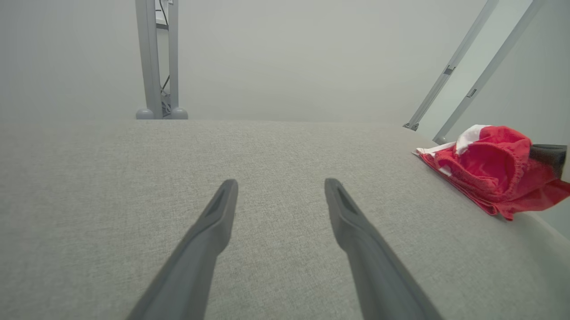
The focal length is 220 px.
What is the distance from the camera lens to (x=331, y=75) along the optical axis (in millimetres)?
678

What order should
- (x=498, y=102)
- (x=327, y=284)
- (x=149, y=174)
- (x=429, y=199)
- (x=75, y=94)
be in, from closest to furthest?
(x=327, y=284)
(x=149, y=174)
(x=429, y=199)
(x=75, y=94)
(x=498, y=102)

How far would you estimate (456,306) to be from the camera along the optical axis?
171mm

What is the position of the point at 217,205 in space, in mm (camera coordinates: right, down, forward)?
(-26, 20, 87)

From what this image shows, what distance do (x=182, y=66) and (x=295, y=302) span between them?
530mm

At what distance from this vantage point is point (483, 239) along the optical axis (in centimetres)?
24.8

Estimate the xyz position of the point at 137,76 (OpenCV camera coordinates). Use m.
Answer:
(-0.316, -0.172, 0.472)

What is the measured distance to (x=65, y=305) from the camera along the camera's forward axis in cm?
11.0

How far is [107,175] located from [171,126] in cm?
11.6

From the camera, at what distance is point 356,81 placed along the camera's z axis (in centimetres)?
72.7

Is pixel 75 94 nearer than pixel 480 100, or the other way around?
pixel 75 94

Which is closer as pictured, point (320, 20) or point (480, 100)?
point (320, 20)

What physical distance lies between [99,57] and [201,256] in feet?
1.755

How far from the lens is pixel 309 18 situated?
0.544 metres

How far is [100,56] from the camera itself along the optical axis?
421 millimetres

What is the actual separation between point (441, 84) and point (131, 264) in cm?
112.7

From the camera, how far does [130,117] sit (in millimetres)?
516

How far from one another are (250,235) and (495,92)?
38.89 inches

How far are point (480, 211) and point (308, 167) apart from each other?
25.3 centimetres

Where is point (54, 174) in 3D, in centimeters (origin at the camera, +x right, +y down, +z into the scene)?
(-18.9, 1.6, 17.5)

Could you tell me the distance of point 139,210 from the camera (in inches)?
6.54

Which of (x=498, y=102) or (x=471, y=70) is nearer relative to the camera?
(x=498, y=102)

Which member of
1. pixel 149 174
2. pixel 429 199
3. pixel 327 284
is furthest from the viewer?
pixel 429 199
